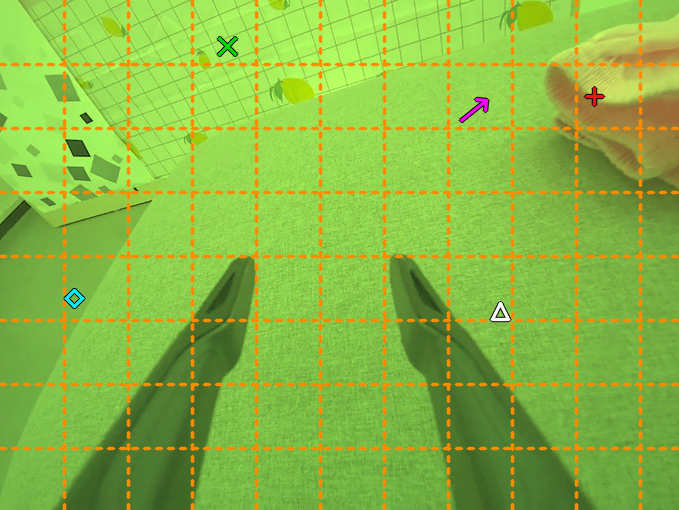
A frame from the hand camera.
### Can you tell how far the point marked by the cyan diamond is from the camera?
Seen from the camera, the point marked by the cyan diamond lies at a depth of 97.8 centimeters.

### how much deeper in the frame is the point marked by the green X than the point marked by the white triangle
Behind the point marked by the white triangle, at a greater camera distance, sits the point marked by the green X, by 65.1 centimeters.

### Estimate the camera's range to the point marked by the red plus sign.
Measured from the camera, the point marked by the red plus sign is 17.6 centimeters away.

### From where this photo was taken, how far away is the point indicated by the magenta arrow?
The estimated depth of the point indicated by the magenta arrow from the camera is 29.0 centimeters.

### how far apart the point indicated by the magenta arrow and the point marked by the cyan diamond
The direct distance between the point indicated by the magenta arrow and the point marked by the cyan diamond works out to 118.8 centimeters.

